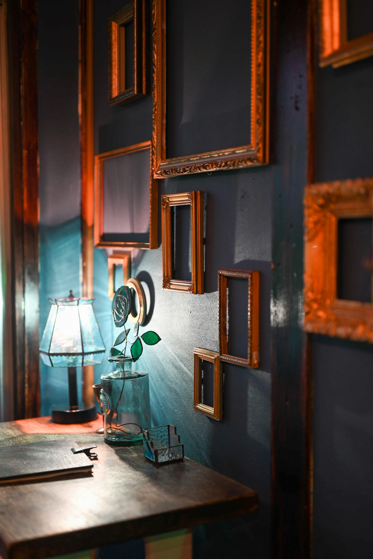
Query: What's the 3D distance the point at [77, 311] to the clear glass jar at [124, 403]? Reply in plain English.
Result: Straight-line distance, the point at [77, 311] to the clear glass jar at [124, 403]: 0.36m.
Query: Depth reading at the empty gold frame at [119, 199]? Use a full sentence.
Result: The empty gold frame at [119, 199] lies at roughly 2.39m from the camera.
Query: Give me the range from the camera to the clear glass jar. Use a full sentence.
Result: Relative to the camera, the clear glass jar sits at a depth of 2.10m.
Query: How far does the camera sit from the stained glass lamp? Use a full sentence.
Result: The camera depth at the stained glass lamp is 2.32m.
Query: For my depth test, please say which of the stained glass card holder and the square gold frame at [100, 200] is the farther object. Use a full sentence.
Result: In terms of distance to the camera, between the stained glass card holder and the square gold frame at [100, 200] the larger belongs to the square gold frame.
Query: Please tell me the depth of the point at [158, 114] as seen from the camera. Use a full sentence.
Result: From the lens, the point at [158, 114] is about 2.12m away.
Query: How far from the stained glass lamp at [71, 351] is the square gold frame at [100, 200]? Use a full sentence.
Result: The distance of the square gold frame at [100, 200] from the stained glass lamp at [71, 351] is about 0.47m.
